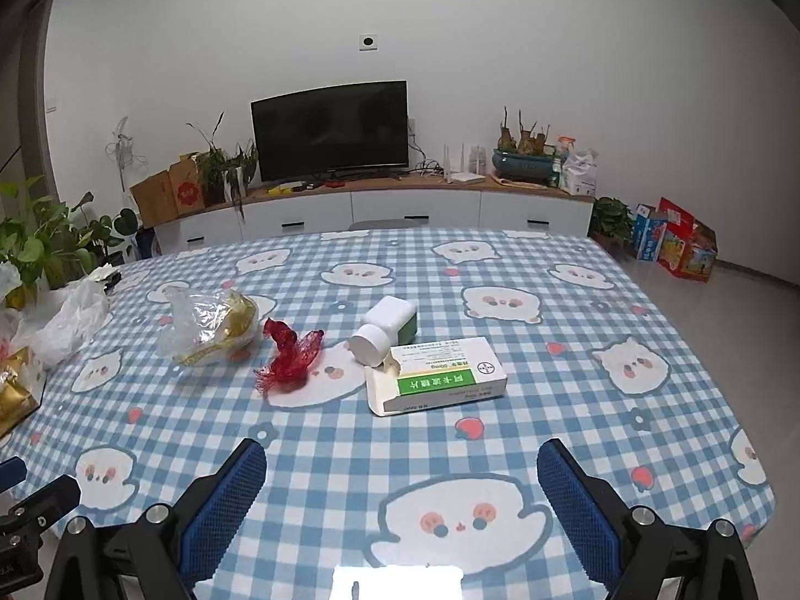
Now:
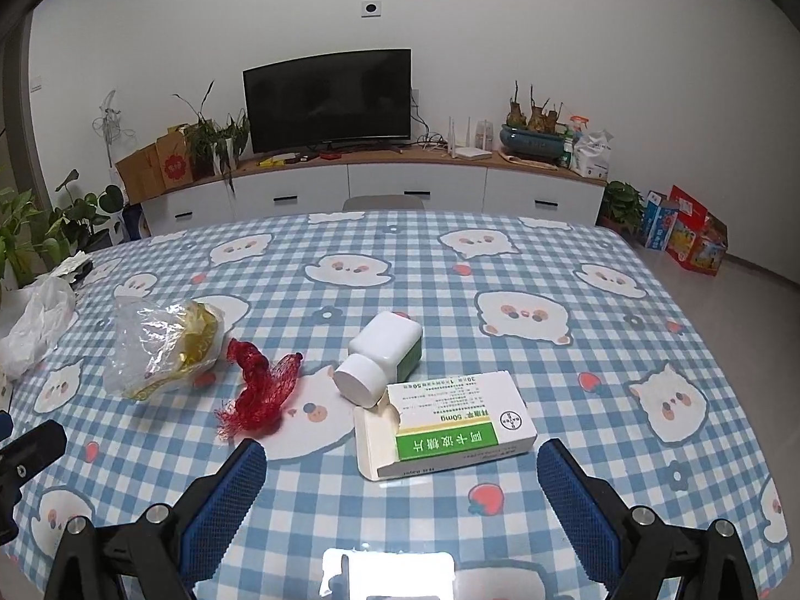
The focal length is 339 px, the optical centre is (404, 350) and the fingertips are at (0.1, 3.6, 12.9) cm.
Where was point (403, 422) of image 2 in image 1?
[402, 370]
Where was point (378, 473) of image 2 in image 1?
[383, 406]
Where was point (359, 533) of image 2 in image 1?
[369, 453]
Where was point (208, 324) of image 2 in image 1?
[248, 307]
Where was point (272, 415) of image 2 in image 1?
[301, 372]
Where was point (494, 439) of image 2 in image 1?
[472, 380]
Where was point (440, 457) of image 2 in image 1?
[430, 393]
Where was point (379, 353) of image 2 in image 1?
[384, 322]
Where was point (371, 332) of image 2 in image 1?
[377, 309]
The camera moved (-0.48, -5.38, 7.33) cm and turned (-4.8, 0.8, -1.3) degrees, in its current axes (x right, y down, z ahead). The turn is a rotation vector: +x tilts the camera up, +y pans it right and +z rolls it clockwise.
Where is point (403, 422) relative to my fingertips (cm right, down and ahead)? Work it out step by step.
In image 1: (402, 370)
Lens distortion: small
Without the rotation = (402, 370) rotated by (4.8, -0.8, 1.3) degrees = (397, 341)
Shift in y = 341 − 422 = -81 px
Pixels from centre = 341 − 350 = -9 px
Depth = (focal length × move down − pixels from centre × move ahead) / shift = (339 × (-5.38) − (-9) × 7.33) / (-81) = (-1823.82 − (-65.97)) / (-81) = -1757.85 / (-81) = 21.7 cm
Right of the camera = (x − centre x) × depth / focal length = (403 − 404) × 21.7 / 339 = -0.1 cm
Down from the camera = (y − centre y) × depth / focal length = (422 − 350) × 21.7 / 339 = 4.6 cm
Offset = (right, down, depth) − fingertips = (-0.1, 4.6, 21.7) − (0.1, 3.6, 12.9) = (-0.2, 1.0, 8.8) cm
Between the fingers? no
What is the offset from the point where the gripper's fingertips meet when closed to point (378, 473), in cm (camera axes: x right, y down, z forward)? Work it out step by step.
In image 1: (383, 406)
Lens distortion: small
Without the rotation = (383, 406) rotated by (4.8, -0.8, 1.3) degrees = (378, 377)
Shift in y = 377 − 473 = -96 px
Pixels from centre = 377 − 350 = 27 px
Depth = (focal length × move down − pixels from centre × move ahead) / shift = (339 × (-5.38) − 27 × 7.33) / (-96) = (-1823.82 − 197.91) / (-96) = -2021.73 / (-96) = 21.1 cm
Right of the camera ≈ -1.8 cm
Down from the camera ≈ 8.0 cm
Offset = (right, down, depth) − fingertips = (-1.8, 8.0, 21.1) − (0.1, 3.6, 12.9) = (-1.9, 4.4, 8.2) cm
Between the fingers? no
